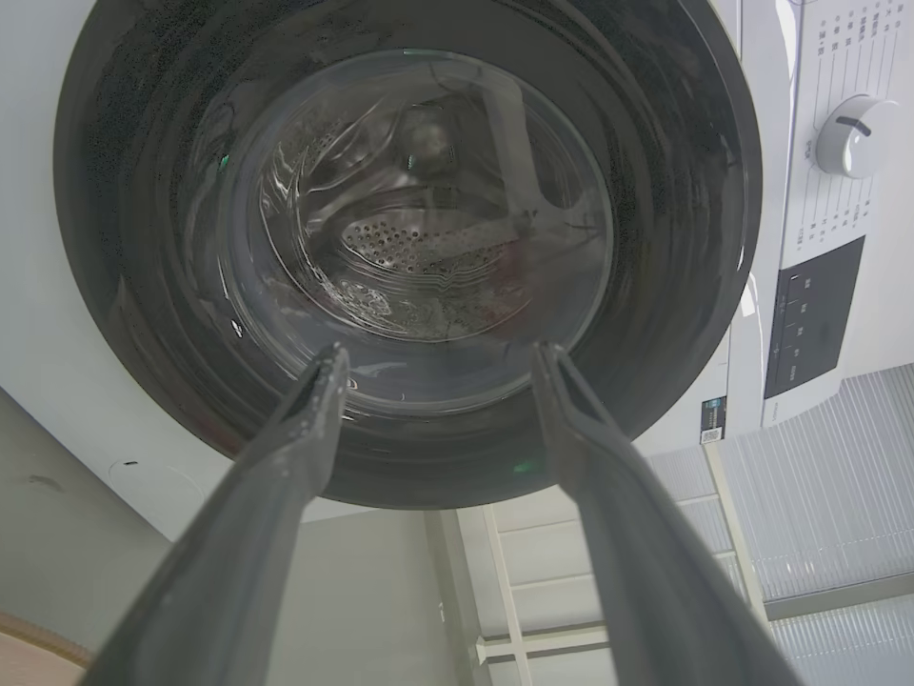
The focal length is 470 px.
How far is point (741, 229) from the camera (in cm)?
31.2
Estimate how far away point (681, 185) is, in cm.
31.0
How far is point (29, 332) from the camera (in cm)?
42.3
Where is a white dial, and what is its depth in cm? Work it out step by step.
Pixel: (856, 134)
Opposite edges: (846, 175), (863, 95)
Apparent size = √((863 - 846)² + (175 - 95)²) = 82 px
Actual size ≈ 5.8 cm
Distance = focal length × actual size / apparent size = 470 × 5.8 / 82 = 33.2 cm
